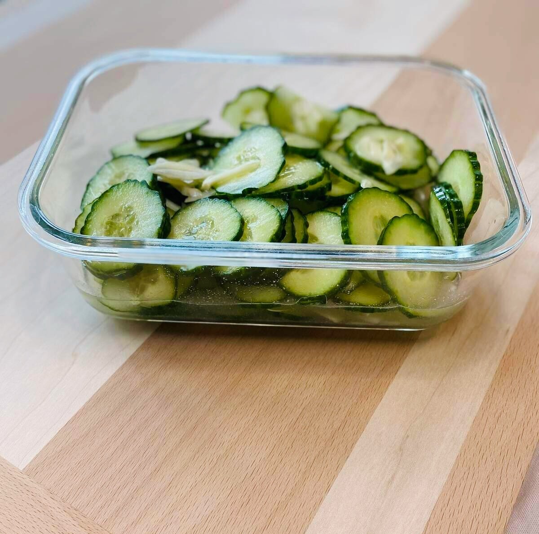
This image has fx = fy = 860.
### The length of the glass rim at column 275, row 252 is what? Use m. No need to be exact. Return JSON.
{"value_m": 0.18}

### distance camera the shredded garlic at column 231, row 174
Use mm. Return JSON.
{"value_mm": 357}

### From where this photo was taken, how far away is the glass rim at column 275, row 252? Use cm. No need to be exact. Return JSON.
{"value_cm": 31}

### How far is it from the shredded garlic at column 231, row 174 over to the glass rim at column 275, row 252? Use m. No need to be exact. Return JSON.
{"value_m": 0.06}

